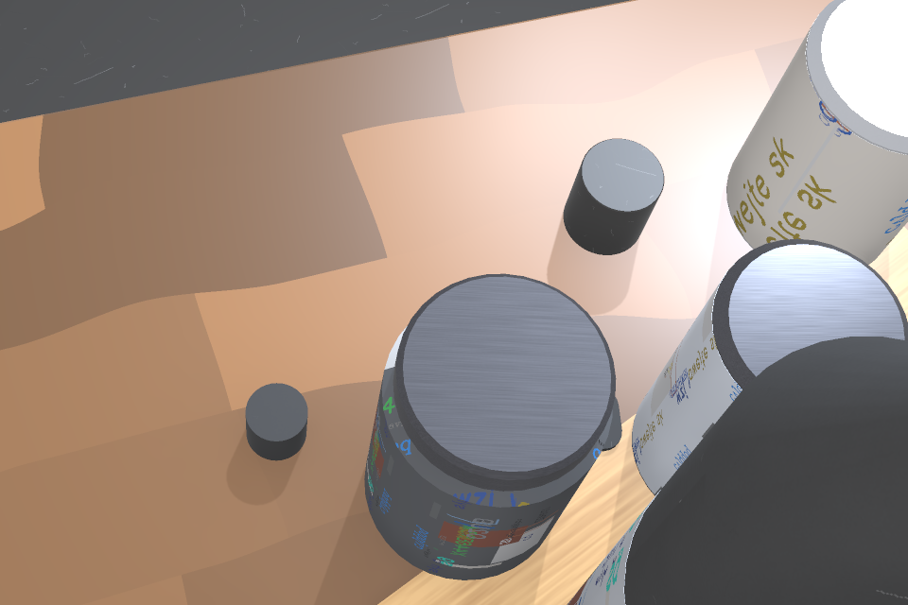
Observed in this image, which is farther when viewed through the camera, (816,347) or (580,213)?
(580,213)

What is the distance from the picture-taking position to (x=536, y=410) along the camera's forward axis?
43.7cm

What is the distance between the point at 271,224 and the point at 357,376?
2.97 inches

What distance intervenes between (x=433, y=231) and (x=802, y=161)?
0.501 ft

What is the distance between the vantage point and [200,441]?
547 millimetres

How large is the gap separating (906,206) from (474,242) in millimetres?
173

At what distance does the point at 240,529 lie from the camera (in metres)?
0.534

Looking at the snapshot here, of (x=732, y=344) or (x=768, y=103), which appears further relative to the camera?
(x=768, y=103)

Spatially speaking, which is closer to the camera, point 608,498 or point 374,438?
point 374,438

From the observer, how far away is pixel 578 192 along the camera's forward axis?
0.578m

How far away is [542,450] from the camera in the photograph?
43.2cm

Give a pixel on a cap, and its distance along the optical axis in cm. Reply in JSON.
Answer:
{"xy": [276, 422], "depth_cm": 53.0}

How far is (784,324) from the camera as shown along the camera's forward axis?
0.456m

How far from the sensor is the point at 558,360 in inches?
17.53

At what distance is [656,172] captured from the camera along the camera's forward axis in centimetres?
57.6

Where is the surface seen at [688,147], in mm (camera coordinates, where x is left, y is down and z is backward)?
(-103, -68, -629)

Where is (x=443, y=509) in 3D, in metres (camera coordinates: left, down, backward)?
(0.003, 0.067, -0.459)

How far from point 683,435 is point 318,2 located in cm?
118.3
